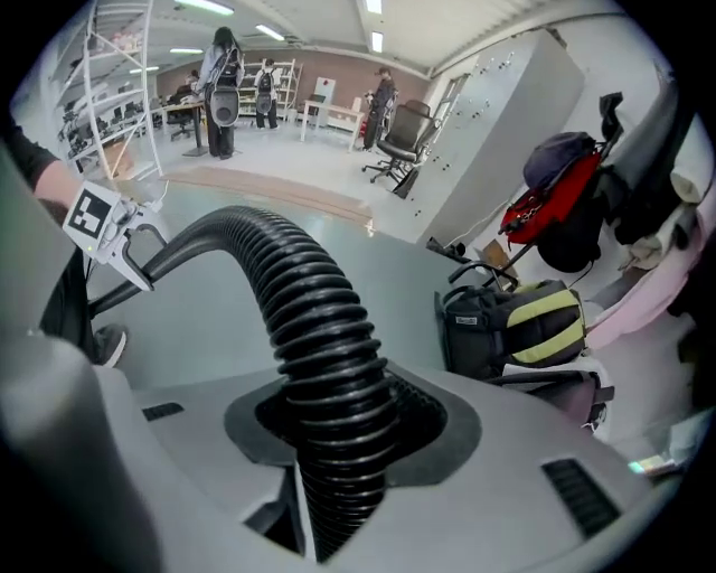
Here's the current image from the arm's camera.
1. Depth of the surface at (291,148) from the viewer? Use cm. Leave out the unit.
220.1
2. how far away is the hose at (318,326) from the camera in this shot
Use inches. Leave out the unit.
2.9
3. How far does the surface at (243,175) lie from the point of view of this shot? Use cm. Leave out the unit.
117.3
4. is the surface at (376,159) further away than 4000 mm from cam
no
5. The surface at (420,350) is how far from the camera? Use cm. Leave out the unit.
50.9
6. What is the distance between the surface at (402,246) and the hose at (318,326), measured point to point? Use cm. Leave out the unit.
79.7
